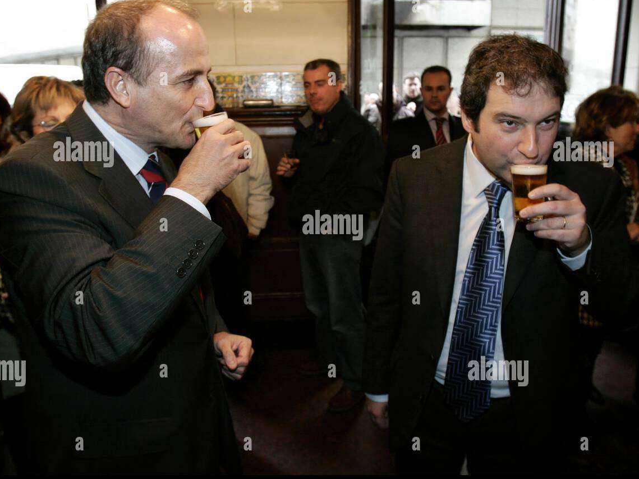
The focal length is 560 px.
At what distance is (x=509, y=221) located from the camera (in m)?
1.63

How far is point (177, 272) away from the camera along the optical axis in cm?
112

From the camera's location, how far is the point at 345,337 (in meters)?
3.67

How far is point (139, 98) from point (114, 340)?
0.60 m

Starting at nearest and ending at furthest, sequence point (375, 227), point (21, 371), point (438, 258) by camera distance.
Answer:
point (438, 258) < point (21, 371) < point (375, 227)

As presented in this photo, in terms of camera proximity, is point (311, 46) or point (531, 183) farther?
point (311, 46)

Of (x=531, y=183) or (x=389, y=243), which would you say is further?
(x=389, y=243)

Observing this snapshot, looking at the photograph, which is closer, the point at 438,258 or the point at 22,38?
the point at 438,258

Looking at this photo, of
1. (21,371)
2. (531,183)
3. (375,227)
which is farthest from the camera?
(375,227)

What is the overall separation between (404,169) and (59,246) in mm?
1050

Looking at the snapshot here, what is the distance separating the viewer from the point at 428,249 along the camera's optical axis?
167 cm

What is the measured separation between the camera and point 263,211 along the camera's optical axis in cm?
404

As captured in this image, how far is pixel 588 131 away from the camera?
3162mm

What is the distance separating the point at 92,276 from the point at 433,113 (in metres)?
3.51

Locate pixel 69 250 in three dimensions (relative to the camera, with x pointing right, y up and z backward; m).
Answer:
(-0.50, -0.02, -1.13)

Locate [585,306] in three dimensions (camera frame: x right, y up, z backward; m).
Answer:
(0.75, -0.19, -1.56)

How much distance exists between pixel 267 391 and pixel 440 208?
8.02 ft

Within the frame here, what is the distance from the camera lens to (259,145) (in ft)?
13.0

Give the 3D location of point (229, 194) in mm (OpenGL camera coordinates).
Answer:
(-582, 294, -3684)

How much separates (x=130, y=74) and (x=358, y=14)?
3493mm

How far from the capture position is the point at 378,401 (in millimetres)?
1892

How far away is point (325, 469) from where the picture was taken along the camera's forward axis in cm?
288

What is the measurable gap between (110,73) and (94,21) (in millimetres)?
150
